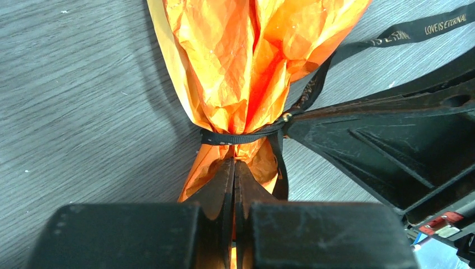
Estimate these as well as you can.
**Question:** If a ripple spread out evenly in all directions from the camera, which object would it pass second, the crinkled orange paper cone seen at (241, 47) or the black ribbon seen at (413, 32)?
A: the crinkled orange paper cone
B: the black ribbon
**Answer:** B

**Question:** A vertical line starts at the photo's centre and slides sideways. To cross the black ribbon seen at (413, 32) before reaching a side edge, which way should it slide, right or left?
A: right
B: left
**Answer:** A

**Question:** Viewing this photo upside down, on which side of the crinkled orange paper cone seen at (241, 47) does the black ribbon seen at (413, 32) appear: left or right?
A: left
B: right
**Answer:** A

